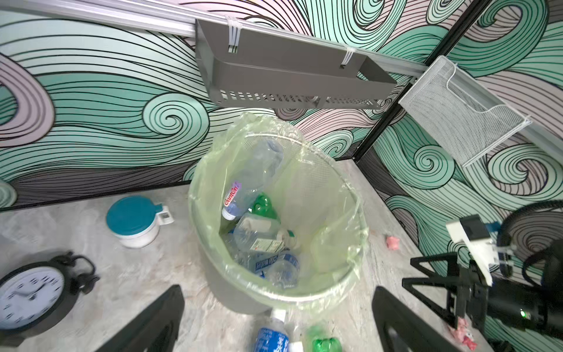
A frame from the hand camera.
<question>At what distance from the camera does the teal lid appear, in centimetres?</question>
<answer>The camera is 40.5 cm from the teal lid.</answer>
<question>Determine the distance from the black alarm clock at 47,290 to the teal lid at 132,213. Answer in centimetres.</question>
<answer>It comes to 16.7 cm.</answer>
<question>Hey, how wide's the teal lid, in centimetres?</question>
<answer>Roughly 8.3 cm.</answer>
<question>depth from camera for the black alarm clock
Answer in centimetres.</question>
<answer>Around 34.4 cm.</answer>
